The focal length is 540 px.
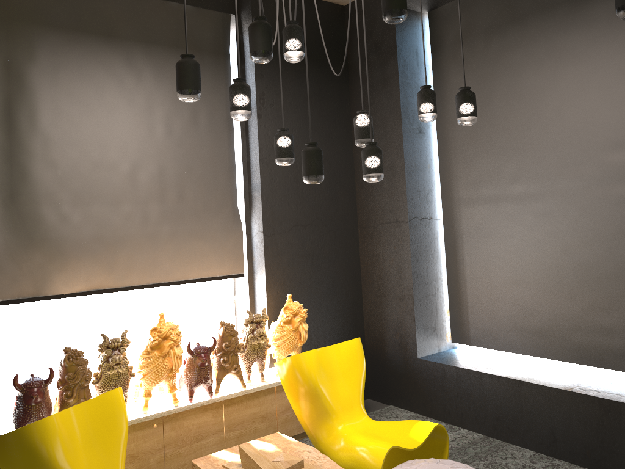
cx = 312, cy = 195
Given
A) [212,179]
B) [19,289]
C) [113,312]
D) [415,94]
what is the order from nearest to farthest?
[19,289], [113,312], [212,179], [415,94]

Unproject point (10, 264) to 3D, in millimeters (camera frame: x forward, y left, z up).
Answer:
(3733, 2091, -475)

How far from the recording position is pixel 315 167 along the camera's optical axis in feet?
9.82

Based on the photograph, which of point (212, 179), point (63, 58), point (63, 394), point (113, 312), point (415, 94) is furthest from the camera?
point (415, 94)

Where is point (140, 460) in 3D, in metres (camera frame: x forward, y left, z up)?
(3.56, 1.13, -1.75)

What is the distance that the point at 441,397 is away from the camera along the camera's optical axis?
456 centimetres

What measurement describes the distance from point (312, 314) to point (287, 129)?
2187 millimetres

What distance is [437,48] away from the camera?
5.09 metres

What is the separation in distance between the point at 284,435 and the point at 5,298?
6.99ft

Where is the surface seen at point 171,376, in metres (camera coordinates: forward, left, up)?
(3.69, 0.96, -1.24)

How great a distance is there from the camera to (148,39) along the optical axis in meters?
4.46

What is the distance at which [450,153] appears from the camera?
499 cm

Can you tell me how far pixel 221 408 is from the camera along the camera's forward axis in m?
3.93

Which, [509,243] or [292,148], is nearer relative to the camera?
[292,148]

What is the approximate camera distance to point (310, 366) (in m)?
3.56

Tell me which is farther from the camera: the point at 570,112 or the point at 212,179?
the point at 212,179

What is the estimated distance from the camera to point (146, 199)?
4351 mm

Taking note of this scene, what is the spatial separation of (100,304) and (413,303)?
8.68 ft

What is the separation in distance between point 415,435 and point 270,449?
0.92 meters

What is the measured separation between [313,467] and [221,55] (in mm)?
3425

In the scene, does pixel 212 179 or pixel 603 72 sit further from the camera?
pixel 212 179

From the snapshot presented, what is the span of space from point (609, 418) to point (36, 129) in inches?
171

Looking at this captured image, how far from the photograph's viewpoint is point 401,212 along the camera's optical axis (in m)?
4.90
